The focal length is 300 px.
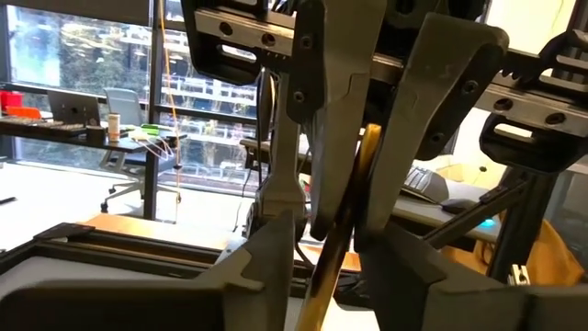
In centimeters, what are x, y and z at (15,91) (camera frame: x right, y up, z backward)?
(-276.9, 75.7, -289.5)

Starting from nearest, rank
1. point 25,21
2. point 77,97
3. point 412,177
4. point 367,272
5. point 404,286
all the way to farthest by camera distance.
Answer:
1. point 404,286
2. point 367,272
3. point 412,177
4. point 77,97
5. point 25,21

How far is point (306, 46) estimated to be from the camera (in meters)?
0.112

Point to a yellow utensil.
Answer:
(344, 231)

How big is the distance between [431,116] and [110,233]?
0.579 metres

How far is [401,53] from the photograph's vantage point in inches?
4.71

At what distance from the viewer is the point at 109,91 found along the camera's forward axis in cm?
252.7

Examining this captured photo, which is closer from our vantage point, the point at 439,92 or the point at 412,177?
the point at 439,92

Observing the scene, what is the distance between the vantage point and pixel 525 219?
1.357ft

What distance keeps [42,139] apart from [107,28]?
1871mm

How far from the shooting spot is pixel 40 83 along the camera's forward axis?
3.020m

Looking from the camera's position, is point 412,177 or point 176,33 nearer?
point 412,177

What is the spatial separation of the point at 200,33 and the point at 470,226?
1.434ft

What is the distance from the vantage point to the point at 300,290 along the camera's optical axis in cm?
45.7

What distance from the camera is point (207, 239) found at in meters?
0.562

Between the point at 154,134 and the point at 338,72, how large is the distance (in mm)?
2111

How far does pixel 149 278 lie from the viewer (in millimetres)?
445

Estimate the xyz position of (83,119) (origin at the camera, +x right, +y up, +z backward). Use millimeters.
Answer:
(-1352, 307, -1863)
